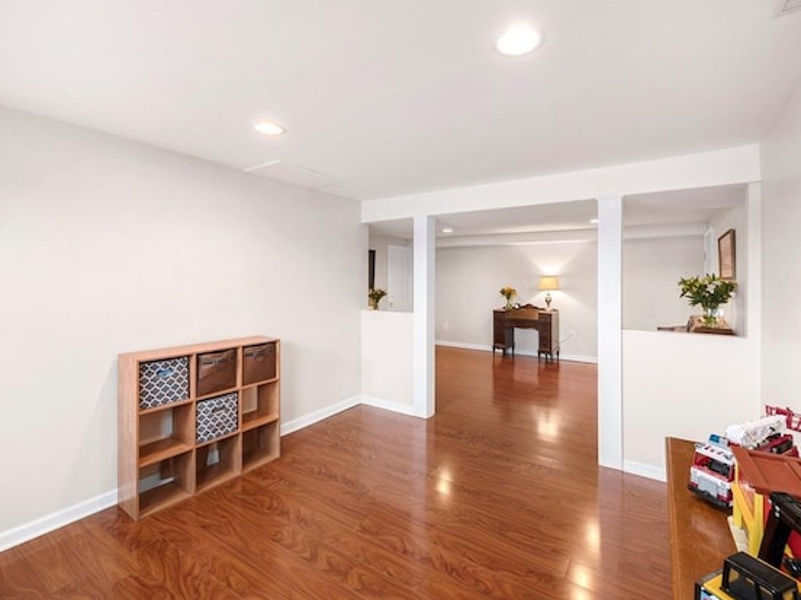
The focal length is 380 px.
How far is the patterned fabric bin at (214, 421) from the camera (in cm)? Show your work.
Edges: (237, 392), (198, 443)
Actual size ~ 43.8 cm
Apparent size = sqrt((237 - 198)**2 + (443 - 392)**2) = 64 px
Depth = focal length * actual size / apparent size = 380 * 43.8 / 64 = 260.1 cm
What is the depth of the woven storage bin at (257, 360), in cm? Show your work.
Edges: (260, 343), (260, 382)
Actual size ~ 29.0 cm
Apparent size = 382 - 343 = 39 px
Depth = focal length * actual size / apparent size = 380 * 29.0 / 39 = 282.6 cm
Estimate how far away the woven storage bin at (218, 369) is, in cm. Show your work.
Edges: (235, 349), (197, 395)
Actual size ~ 41.4 cm
Apparent size = sqrt((235 - 197)**2 + (395 - 349)**2) = 60 px
Depth = focal length * actual size / apparent size = 380 * 41.4 / 60 = 262.2 cm
